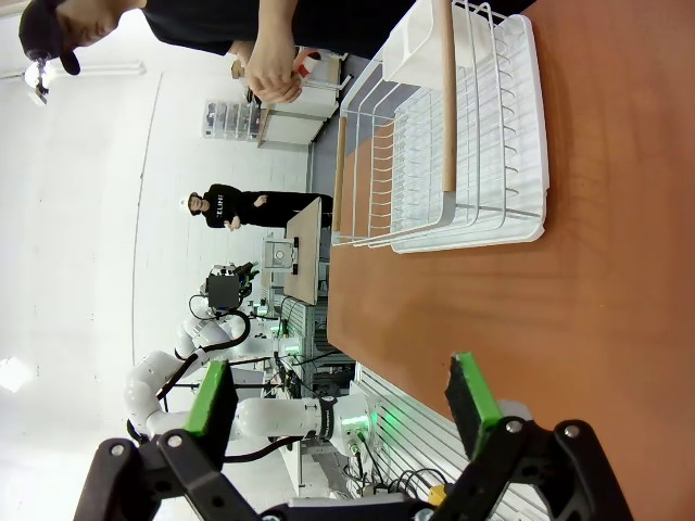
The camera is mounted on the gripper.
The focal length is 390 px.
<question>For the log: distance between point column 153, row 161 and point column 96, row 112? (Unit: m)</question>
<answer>0.88 m.</answer>
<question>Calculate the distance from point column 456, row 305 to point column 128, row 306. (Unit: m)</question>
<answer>3.46 m.</answer>
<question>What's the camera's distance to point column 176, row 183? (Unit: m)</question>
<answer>3.49 m.</answer>
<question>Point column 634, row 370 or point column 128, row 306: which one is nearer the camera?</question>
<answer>Point column 634, row 370.</answer>
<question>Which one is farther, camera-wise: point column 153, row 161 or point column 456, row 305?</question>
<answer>Point column 153, row 161.</answer>
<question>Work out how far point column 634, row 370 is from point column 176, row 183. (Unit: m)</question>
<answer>3.84 m.</answer>
